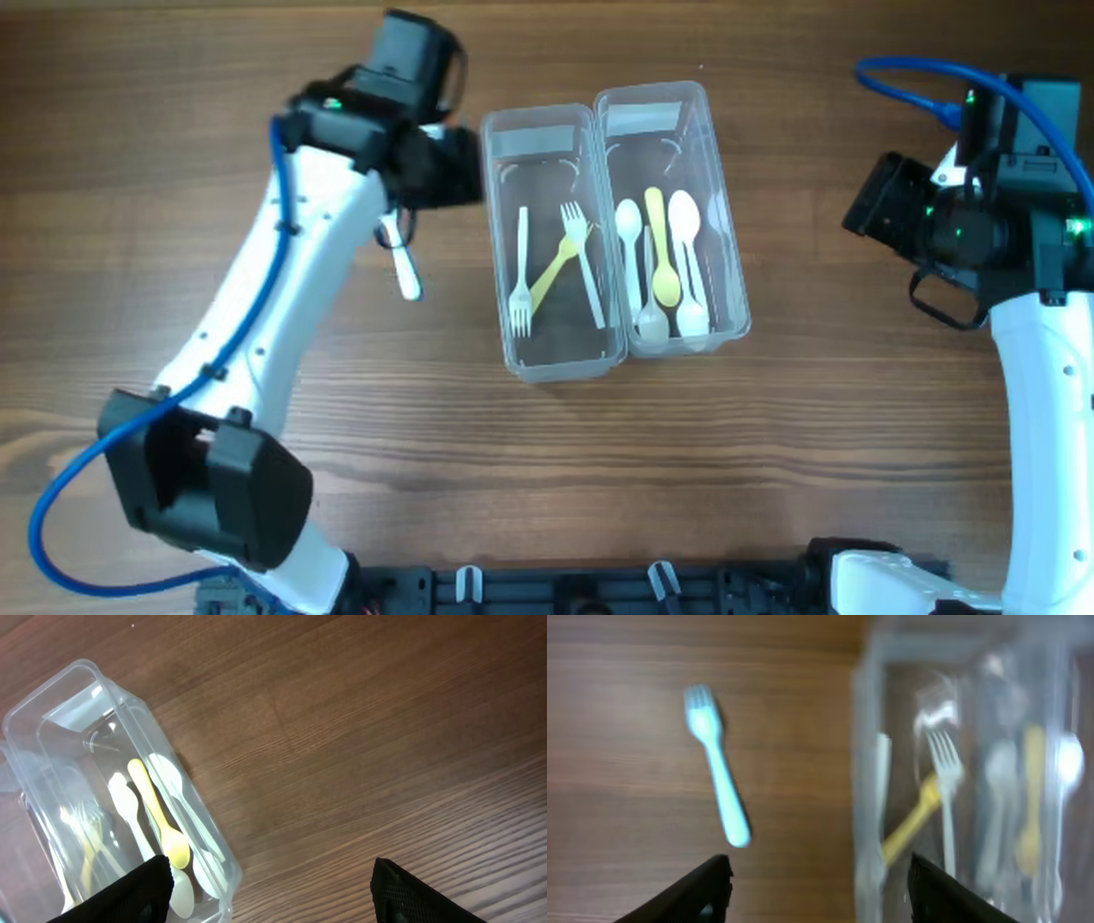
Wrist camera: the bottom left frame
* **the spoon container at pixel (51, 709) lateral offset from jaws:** Left by 0.26 meters.
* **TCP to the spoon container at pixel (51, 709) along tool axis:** 0.25 meters.
